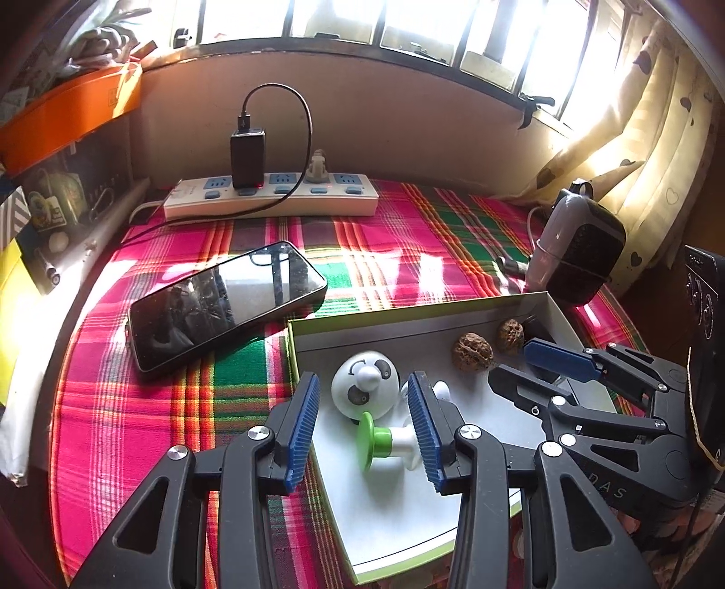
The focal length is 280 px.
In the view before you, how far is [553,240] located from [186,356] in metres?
0.339

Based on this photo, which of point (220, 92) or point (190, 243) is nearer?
point (190, 243)

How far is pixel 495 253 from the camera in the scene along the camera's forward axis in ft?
1.086

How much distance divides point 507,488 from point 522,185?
60.9 centimetres

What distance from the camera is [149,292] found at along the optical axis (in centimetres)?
19.1

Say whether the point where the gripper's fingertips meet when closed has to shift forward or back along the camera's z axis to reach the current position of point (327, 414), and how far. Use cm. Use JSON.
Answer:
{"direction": "forward", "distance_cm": 2.9}

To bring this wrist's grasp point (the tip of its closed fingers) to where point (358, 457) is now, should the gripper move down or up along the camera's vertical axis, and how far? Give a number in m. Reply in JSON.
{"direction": "down", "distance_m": 0.051}

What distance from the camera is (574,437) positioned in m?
0.080

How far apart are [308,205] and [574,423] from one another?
30.4cm

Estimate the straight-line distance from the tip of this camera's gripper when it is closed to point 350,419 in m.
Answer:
0.045

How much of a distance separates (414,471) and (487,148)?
52.3cm

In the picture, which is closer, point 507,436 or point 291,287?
point 507,436

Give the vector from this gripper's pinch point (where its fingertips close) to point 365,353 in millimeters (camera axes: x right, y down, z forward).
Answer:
(2, -7, 38)

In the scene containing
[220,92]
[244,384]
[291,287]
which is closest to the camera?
[244,384]

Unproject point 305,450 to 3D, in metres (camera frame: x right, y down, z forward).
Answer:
(-0.019, 0.048, 0.084)

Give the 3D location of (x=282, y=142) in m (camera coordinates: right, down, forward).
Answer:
(-0.124, -0.259, 0.370)

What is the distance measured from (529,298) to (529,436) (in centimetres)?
12.4

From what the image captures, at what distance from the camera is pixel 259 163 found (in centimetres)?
26.1

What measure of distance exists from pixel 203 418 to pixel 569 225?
1.131 feet

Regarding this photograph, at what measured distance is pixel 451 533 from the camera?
0.116 metres

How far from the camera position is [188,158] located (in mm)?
343

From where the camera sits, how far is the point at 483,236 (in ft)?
1.169

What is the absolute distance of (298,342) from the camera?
17.4 centimetres

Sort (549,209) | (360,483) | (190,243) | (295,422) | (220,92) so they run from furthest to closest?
(549,209), (220,92), (190,243), (360,483), (295,422)

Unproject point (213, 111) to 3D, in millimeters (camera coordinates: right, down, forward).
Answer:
(-227, -299, 302)

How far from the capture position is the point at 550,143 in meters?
0.411

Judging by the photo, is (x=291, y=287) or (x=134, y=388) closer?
(x=134, y=388)
